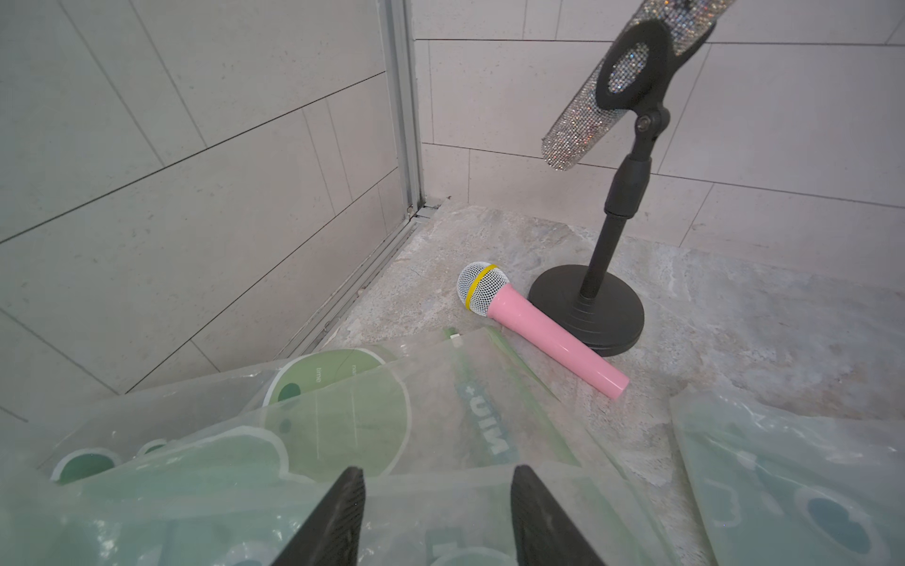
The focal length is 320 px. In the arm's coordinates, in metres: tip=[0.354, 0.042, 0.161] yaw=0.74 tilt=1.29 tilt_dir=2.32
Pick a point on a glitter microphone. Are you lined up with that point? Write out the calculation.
Glitter microphone: at (588, 116)
Where the gripper would land, going straight down: below the image
Gap right in the image ≈ 0.115 m
Gap up in the image ≈ 0.230 m
Image right, in the arm's axes = (cos(yaw), sin(yaw)) = (cos(0.74), sin(0.74)) = (0.738, 0.674)
Image up, in the arm's axes = (-sin(yaw), cos(yaw)) = (-0.674, 0.738)
Move = gap right · image right + gap up · image up = 0.115 · (0.738, 0.674) + 0.230 · (-0.674, 0.738) = (-0.070, 0.247) m
Target = tip + move = (0.354, 0.042) + (-0.070, 0.247) = (0.284, 0.289) m
Distance to move = √((-0.070)² + 0.247²) = 0.257 m
Lined up (within 0.02 m)? 0.257 ≥ 0.02, so no
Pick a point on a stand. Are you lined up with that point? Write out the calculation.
Stand: at (588, 310)
Where the gripper would land, going straight down: below the image
Gap right in the image ≈ 0.142 m
Gap up in the image ≈ 0.183 m
Image right, in the arm's axes = (cos(yaw), sin(yaw)) = (cos(0.74), sin(0.74)) = (0.738, 0.674)
Image up, in the arm's axes = (-sin(yaw), cos(yaw)) = (-0.674, 0.738)
Move = gap right · image right + gap up · image up = 0.142 · (0.738, 0.674) + 0.183 · (-0.674, 0.738) = (-0.019, 0.231) m
Target = tip + move = (0.354, 0.042) + (-0.019, 0.231) = (0.335, 0.273) m
Distance to move = √((-0.019)² + 0.231²) = 0.232 m
Lined up (within 0.02 m)? 0.232 ≥ 0.02, so no
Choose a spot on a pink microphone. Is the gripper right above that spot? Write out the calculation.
Pink microphone: at (543, 333)
Where the gripper would land, going straight down: below the image
Gap right in the image ≈ 0.089 m
Gap up in the image ≈ 0.151 m
Image right, in the arm's axes = (cos(yaw), sin(yaw)) = (cos(0.74), sin(0.74)) = (0.738, 0.674)
Image up, in the arm's axes = (-sin(yaw), cos(yaw)) = (-0.674, 0.738)
Move = gap right · image right + gap up · image up = 0.089 · (0.738, 0.674) + 0.151 · (-0.674, 0.738) = (-0.036, 0.171) m
Target = tip + move = (0.354, 0.042) + (-0.036, 0.171) = (0.318, 0.213) m
Distance to move = √((-0.036)² + 0.171²) = 0.175 m
Lined up (within 0.02 m)? 0.175 ≥ 0.02, so no
